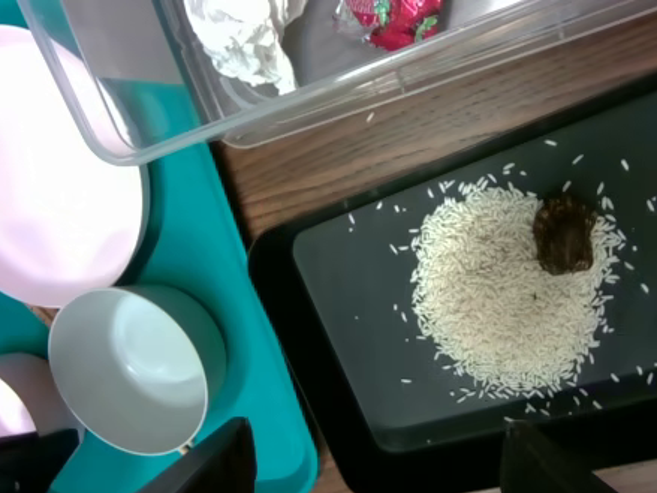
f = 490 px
**Question:** left or right of the jaws: the white plate at (36, 207)
Tell me briefly.
**Answer:** My answer: left.

**Question:** how much further does the gripper need to advance to be level with the white plate at (36, 207)
Tell me briefly.
**Answer:** Still 261 millimetres.

